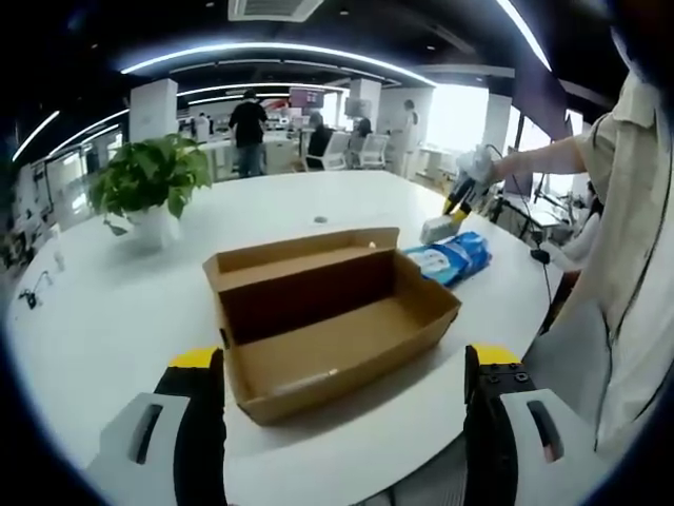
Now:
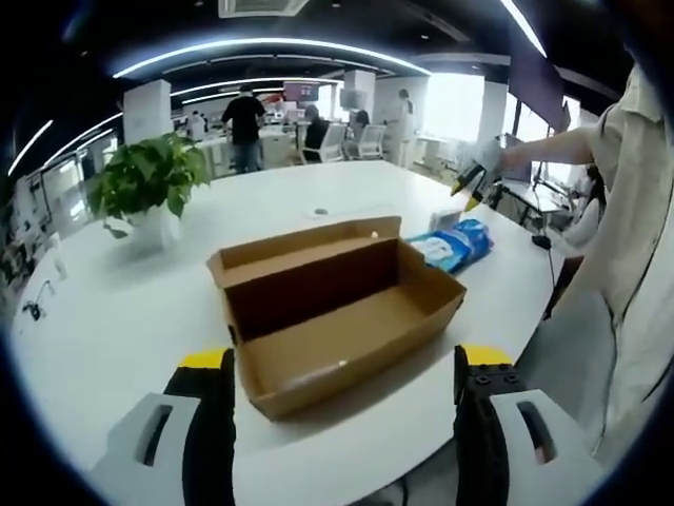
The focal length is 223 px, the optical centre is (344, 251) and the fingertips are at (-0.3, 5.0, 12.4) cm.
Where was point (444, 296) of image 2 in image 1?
[440, 309]
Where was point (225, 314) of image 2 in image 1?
[218, 318]
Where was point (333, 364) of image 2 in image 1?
[323, 372]
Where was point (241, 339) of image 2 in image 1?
[234, 343]
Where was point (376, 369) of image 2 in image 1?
[368, 378]
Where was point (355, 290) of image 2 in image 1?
[351, 299]
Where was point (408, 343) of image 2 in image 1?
[401, 354]
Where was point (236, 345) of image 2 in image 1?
[228, 348]
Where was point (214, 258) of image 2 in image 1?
[210, 262]
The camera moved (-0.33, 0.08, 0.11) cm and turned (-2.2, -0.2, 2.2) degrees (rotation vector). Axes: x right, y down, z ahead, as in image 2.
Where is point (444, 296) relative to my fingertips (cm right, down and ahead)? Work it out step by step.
In image 1: (440, 309)
Lens distortion: small
Without the rotation = (440, 309) rotated by (2.2, 0.2, -2.2) degrees = (442, 296)
Disparity in x = 442 - 444 = -2 px, too small to triangulate
Depth: about 30.6 cm
Right of the camera: about 15.0 cm
Down from the camera: about 6.8 cm
From the fingertips = (right, down, depth) - fingertips = (15.0, 6.8, 30.6) - (-0.3, 5.0, 12.4) = (15.3, 1.8, 18.2) cm
Between the fingers? no
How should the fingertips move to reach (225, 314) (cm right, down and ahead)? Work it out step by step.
In image 1: (218, 318)
Lens distortion: too large to triangulate
Depth: about 21.6 cm
Right of the camera: about -13.3 cm
Down from the camera: about 7.1 cm
From the fingertips = (right, down, depth) - fingertips = (-13.3, 7.1, 21.6) - (-0.3, 5.0, 12.4) = (-13.0, 2.1, 9.2) cm
Between the fingers? no
